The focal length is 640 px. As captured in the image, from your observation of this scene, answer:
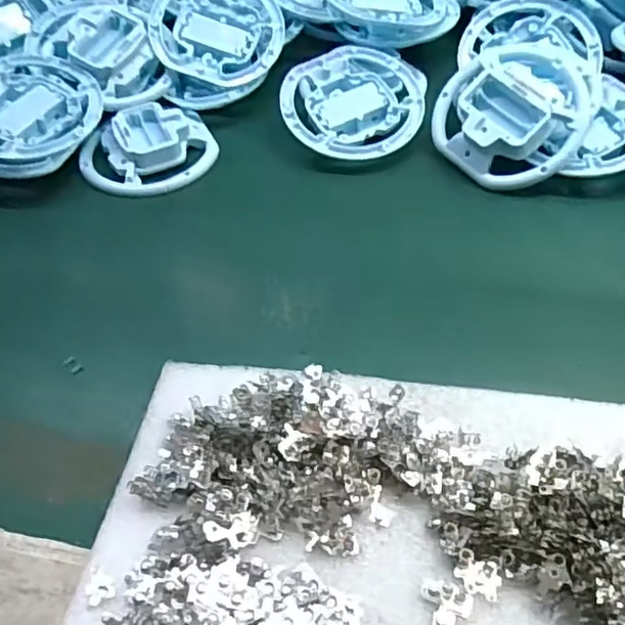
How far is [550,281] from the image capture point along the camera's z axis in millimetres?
406

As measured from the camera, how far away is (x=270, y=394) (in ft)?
1.06

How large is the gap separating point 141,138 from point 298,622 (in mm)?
360

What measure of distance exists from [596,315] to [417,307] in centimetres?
10.7

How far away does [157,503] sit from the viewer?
11.69 inches

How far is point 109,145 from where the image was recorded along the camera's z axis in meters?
0.48

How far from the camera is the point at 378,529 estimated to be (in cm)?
29.2

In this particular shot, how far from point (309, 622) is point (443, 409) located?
0.12 m

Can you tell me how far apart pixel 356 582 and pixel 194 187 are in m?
0.30

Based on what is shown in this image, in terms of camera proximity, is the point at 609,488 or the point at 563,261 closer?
the point at 609,488

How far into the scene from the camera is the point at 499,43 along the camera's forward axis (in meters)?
0.53

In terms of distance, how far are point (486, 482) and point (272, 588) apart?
0.11m

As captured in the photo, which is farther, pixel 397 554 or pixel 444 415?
pixel 444 415

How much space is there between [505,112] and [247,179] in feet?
0.61

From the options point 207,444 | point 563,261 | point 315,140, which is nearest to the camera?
point 207,444

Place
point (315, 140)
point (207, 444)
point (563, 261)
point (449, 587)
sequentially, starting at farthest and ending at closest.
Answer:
point (315, 140) > point (563, 261) > point (207, 444) > point (449, 587)

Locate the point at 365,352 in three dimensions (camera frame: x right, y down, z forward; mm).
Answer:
(31, 23, 371)

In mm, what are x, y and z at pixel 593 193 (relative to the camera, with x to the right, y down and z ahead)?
(202, -85, 462)

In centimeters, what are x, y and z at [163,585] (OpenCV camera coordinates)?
(-6.3, 11.5, 27.2)

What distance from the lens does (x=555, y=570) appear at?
26.7cm

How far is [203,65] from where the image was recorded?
0.52m

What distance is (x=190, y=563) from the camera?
279 mm

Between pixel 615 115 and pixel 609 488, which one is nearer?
pixel 609 488
